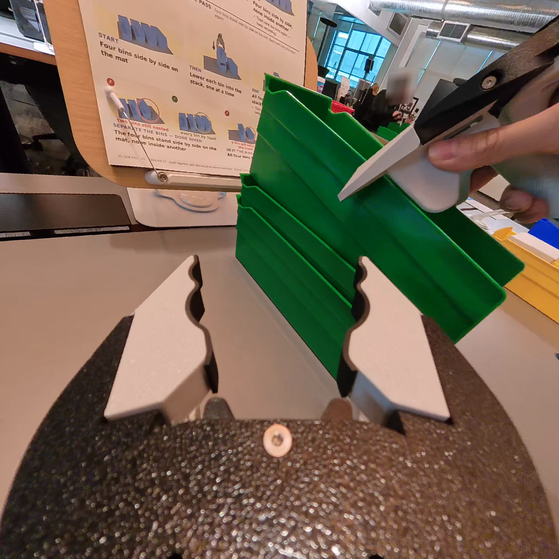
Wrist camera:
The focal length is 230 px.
Question: The grey table at (90, 302) — depth?
a: 14 cm
b: 26 cm
Answer: b

Question: Does the yellow bin at (535, 272) or the wooden board at (88, 135) sit farther from the camera?
a: the yellow bin
b: the wooden board
Answer: a

Question: Need depth of the spot at pixel (556, 255) from the camera.
a: 124 cm
b: 62 cm
Answer: b

